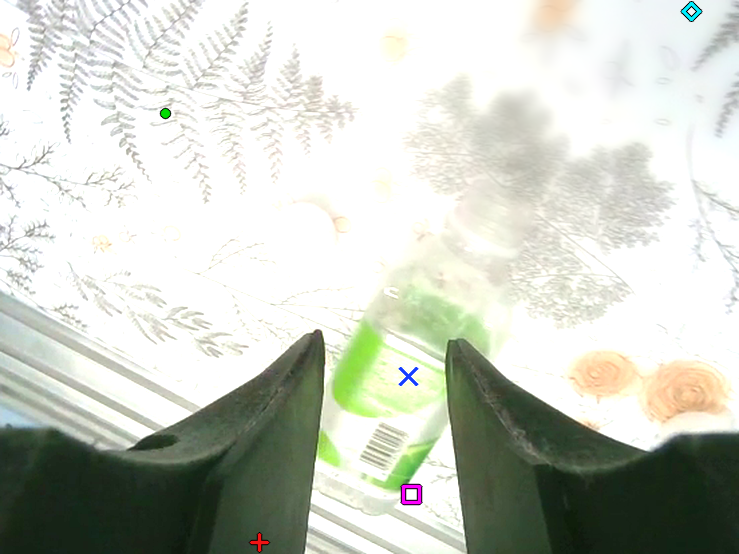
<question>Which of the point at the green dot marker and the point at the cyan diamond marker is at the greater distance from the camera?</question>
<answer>That would be the point at the green dot marker.</answer>
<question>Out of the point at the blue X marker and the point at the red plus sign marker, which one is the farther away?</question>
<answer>The point at the blue X marker is farther.</answer>
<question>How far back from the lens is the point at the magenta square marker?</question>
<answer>It's 31.4 centimeters away.</answer>
